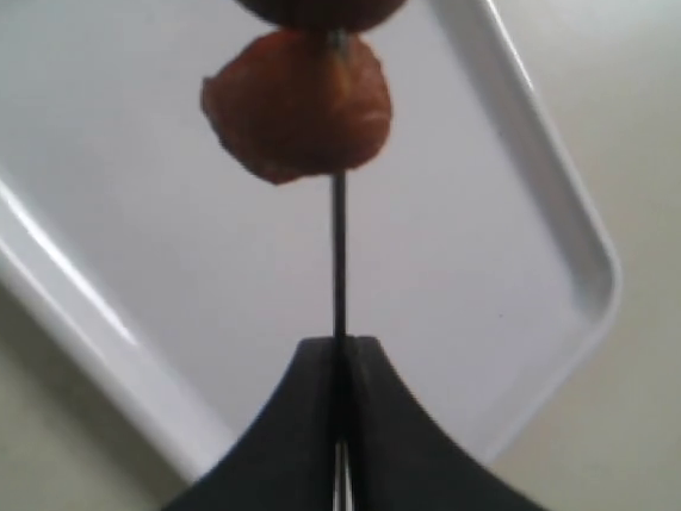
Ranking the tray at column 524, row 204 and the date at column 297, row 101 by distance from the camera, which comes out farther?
It would be the tray.
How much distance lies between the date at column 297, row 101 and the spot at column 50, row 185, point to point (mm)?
Estimated: 119 mm.
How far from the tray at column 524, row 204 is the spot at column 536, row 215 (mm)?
Around 9 mm.
